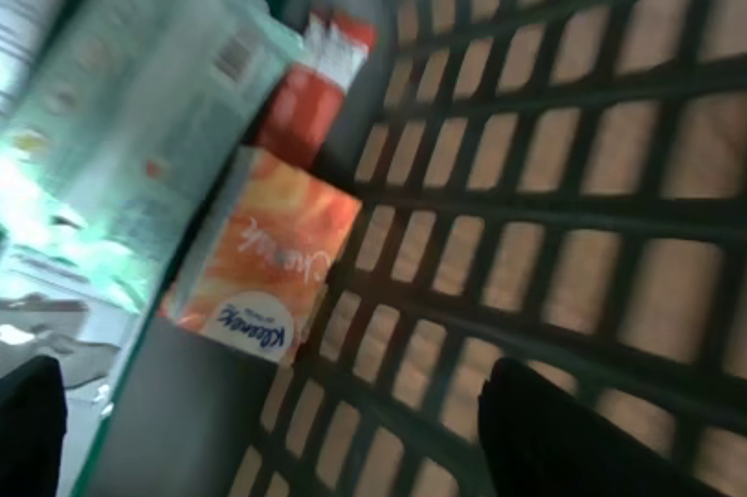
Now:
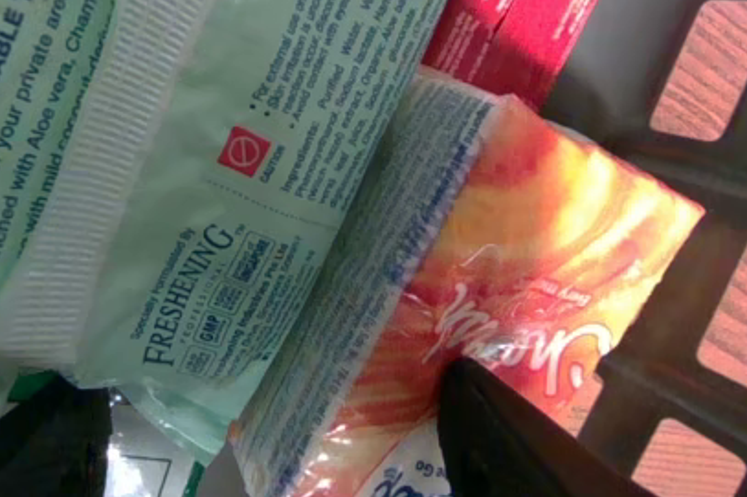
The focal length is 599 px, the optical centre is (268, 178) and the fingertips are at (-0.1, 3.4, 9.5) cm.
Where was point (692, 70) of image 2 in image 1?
[367, 154]
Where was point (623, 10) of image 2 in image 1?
[344, 132]
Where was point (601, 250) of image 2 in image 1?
[314, 214]
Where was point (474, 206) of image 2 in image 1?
[251, 187]
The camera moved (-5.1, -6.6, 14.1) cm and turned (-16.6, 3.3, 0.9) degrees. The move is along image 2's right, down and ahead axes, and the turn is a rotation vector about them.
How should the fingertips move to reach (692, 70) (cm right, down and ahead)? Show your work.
Match in image 1: (367, 154)
Lens distortion: small
Without the rotation = (367, 154) rotated by (16.6, -3.3, -0.9) degrees = (334, -28)
Shift in x = 334 - 692 = -358 px
Pixels from centre = 334 - 268 = 66 px
Depth = (focal length * move right - pixels from centre * move ahead) / shift = (599 * (-5.1) - 66 * 14.1) / (-358) = (-3054.9 - 930.6) / (-358) = -3985.5 / (-358) = 11.1 cm
Right of the camera = (x - centre x) * depth / focal length = (692 - 268) * 11.1 / 599 = 7.9 cm
Down from the camera = (y - centre y) * depth / focal length = (70 - 178) * 11.1 / 599 = -2.0 cm
From the fingertips = (right, down, depth) - fingertips = (7.9, -2.0, 11.1) - (-0.1, 3.4, 9.5) = (8.0, -5.4, 1.6) cm
Is that point where the fingertips would close? no
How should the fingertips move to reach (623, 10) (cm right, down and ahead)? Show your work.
Match in image 1: (344, 132)
Lens distortion: small
Without the rotation = (344, 132) rotated by (16.6, -3.3, -0.9) degrees = (311, -52)
Shift in x = 311 - 623 = -312 px
Pixels from centre = 311 - 268 = 43 px
Depth = (focal length * move right - pixels from centre * move ahead) / shift = (599 * (-5.1) - 43 * 14.1) / (-312) = (-3054.9 - 606.3) / (-312) = -3661.2 / (-312) = 11.7 cm
Right of the camera = (x - centre x) * depth / focal length = (623 - 268) * 11.7 / 599 = 6.9 cm
Down from the camera = (y - centre y) * depth / focal length = (10 - 178) * 11.7 / 599 = -3.3 cm
From the fingertips = (right, down, depth) - fingertips = (6.9, -3.3, 11.7) - (-0.1, 3.4, 9.5) = (7.0, -6.7, 2.2) cm
Is that point where the fingertips would close? no
